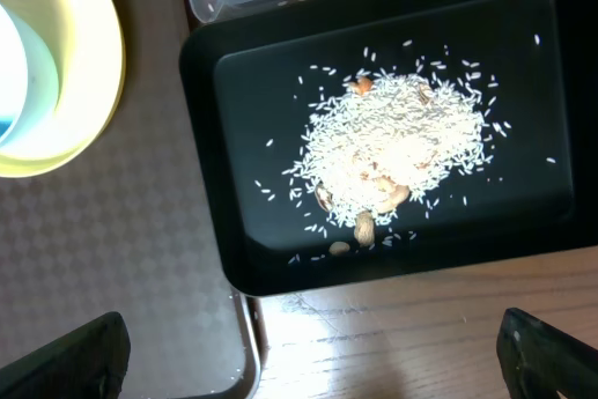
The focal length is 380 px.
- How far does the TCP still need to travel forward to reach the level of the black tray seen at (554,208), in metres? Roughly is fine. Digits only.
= 0.18
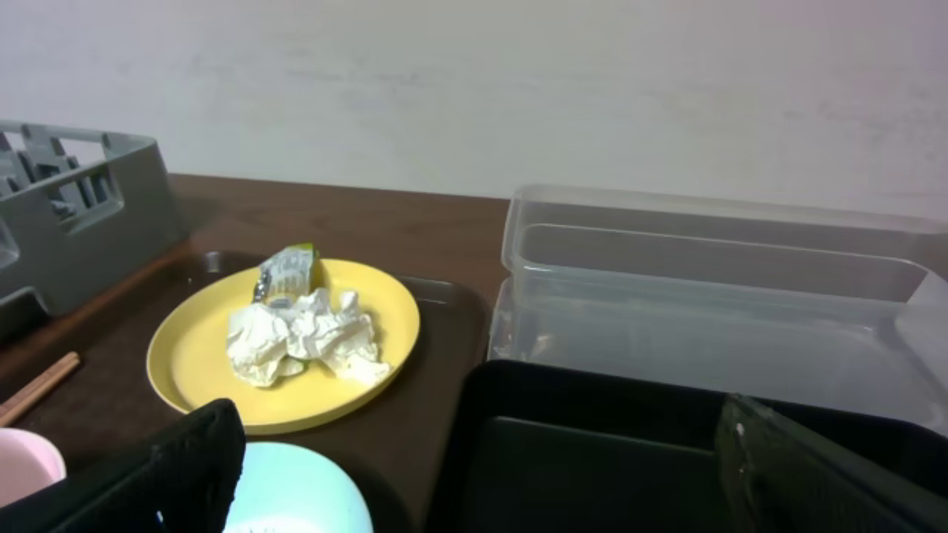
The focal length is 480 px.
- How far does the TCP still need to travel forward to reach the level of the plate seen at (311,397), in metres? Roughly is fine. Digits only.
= 0.18
